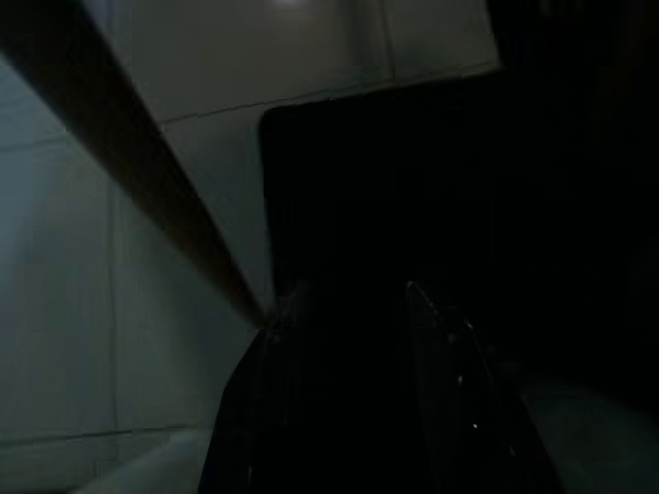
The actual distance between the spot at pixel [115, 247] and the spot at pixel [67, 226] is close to 4.8 inches.
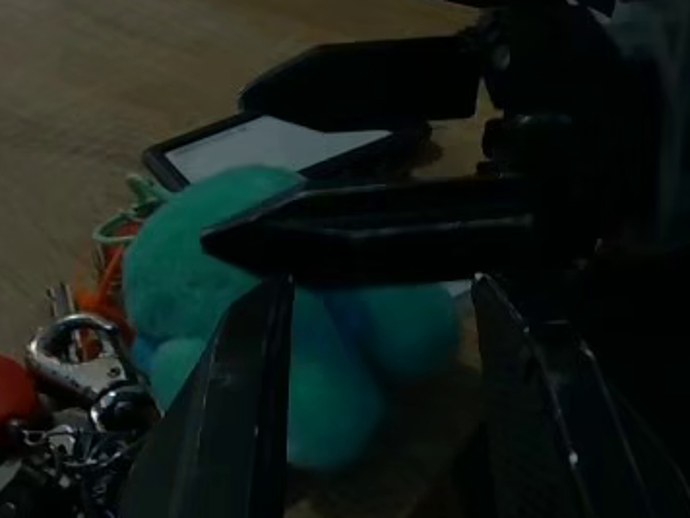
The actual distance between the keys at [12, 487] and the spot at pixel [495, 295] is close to 5.8 inches.
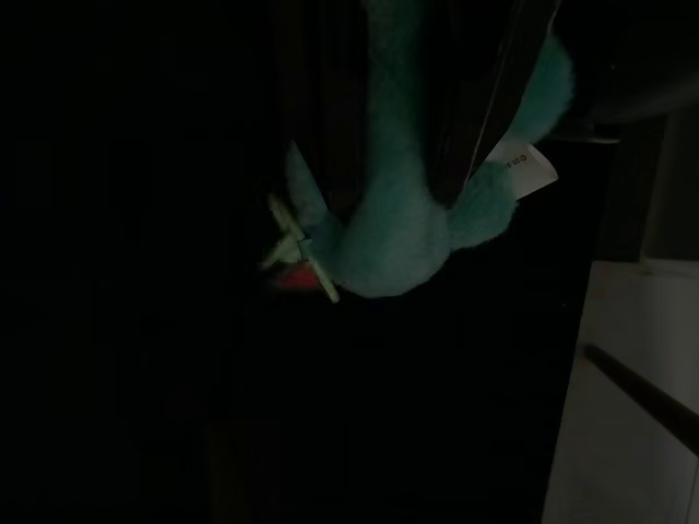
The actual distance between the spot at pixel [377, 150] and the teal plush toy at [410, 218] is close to 0.6 inches.
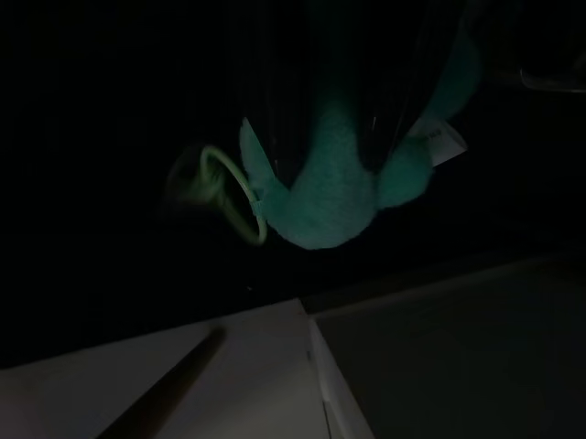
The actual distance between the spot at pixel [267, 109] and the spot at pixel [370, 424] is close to 13.8 inches.
